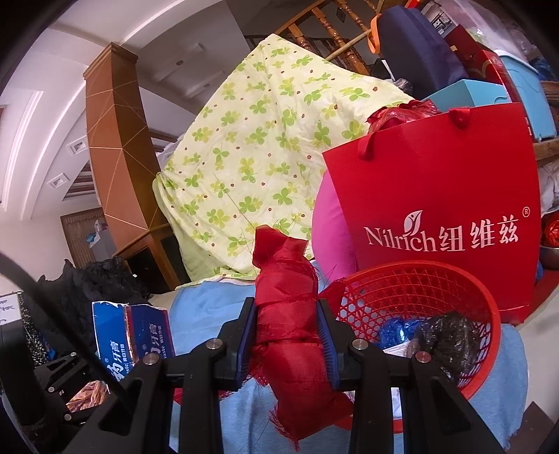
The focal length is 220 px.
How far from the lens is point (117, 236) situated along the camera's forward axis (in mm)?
1123

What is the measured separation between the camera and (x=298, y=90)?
2.561ft

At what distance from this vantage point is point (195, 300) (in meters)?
0.83

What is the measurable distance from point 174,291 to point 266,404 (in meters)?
0.98

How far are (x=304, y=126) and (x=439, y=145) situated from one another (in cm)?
71.2

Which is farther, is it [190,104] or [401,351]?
[190,104]

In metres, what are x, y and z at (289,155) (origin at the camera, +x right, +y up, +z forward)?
(0.030, 0.477, 1.060)

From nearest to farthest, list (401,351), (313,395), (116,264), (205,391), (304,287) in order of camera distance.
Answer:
(205,391)
(313,395)
(304,287)
(401,351)
(116,264)

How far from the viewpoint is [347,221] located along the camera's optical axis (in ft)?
1.22

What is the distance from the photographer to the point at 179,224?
1.15m

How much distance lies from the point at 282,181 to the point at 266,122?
14.26 inches

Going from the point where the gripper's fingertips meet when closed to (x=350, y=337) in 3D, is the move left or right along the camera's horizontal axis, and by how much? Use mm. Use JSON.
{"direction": "right", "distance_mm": 28}

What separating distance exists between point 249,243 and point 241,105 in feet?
2.69

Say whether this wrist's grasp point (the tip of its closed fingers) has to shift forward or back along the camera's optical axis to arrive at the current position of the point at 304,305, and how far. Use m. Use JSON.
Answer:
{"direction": "back", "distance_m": 0.020}

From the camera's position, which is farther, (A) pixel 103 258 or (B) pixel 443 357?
(A) pixel 103 258

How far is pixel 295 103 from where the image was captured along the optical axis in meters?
0.79

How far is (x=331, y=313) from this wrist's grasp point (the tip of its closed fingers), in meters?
0.04

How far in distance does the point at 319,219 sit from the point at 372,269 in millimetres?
343

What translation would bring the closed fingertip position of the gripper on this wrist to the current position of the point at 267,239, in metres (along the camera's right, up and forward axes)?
(-0.011, 0.041, 0.005)

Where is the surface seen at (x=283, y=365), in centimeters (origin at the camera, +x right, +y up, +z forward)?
(0.0, -5.6, 8.9)

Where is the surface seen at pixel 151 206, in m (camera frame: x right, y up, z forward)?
(-0.830, 0.245, 1.153)

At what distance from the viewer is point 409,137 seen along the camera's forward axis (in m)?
0.19

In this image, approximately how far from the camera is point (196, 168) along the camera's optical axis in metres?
1.17

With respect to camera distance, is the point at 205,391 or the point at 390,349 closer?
the point at 205,391

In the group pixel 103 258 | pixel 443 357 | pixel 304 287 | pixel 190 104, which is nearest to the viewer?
pixel 304 287

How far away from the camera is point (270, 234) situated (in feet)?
0.44

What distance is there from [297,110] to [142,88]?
2.43 m
